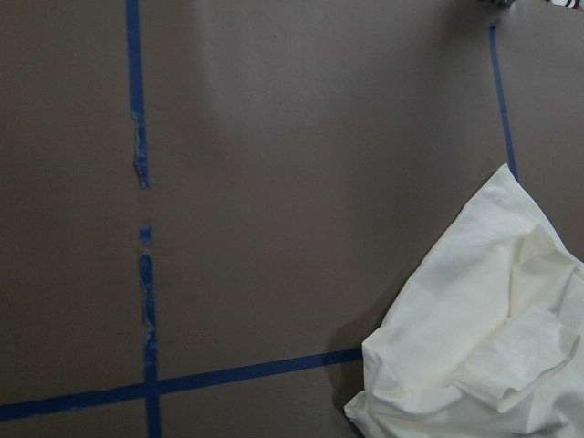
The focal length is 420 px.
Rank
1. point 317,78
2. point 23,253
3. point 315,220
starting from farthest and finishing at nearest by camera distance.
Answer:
point 317,78, point 315,220, point 23,253

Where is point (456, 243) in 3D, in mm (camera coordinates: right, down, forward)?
(171, 23, 444)

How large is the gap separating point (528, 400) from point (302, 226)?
0.885ft

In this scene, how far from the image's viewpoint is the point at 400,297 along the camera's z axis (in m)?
0.41

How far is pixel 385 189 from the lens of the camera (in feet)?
1.41

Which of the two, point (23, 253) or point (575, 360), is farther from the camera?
point (575, 360)

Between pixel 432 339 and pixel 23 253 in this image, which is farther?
pixel 432 339

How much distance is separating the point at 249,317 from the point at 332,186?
14.6cm

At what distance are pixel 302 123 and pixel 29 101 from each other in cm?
23.0

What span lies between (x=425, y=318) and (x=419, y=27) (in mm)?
327

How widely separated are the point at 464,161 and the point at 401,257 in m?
0.14

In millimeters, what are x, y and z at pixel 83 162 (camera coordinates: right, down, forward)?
(-166, -47, 336)

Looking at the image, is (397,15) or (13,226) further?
(397,15)

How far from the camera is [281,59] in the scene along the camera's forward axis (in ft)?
1.37

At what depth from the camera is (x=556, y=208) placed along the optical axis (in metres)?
0.51

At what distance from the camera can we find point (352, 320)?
1.275 feet

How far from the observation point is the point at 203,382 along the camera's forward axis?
0.33 meters

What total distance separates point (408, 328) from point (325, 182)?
6.28 inches

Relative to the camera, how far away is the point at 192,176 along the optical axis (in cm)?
36.4

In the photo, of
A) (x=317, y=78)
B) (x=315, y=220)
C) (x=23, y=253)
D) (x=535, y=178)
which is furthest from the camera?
(x=535, y=178)

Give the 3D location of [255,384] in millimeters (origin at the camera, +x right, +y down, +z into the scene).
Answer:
(-31, 134, 348)

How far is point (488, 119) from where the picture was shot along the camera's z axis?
1.632 feet

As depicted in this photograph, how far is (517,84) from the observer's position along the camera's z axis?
1.723 ft
